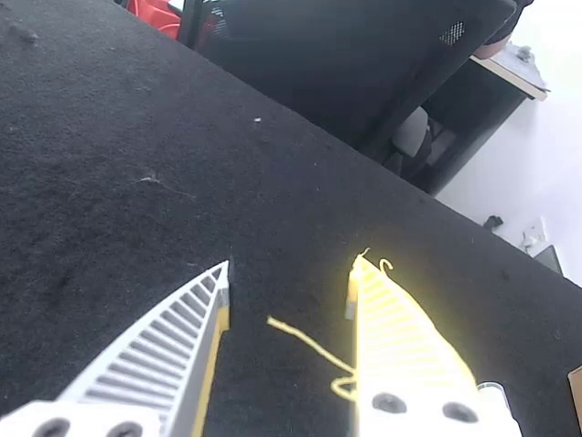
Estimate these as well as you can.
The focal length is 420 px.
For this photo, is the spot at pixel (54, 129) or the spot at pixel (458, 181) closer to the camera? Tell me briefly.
It's the spot at pixel (54, 129).

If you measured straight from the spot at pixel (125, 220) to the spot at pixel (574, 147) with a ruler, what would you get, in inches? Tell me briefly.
Around 73.5 in.

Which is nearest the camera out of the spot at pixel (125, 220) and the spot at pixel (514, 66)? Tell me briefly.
It looks like the spot at pixel (125, 220) is nearer.

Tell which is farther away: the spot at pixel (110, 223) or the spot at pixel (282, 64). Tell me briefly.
That would be the spot at pixel (282, 64).

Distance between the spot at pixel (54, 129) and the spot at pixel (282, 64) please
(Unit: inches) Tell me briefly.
It comes to 19.0 in.

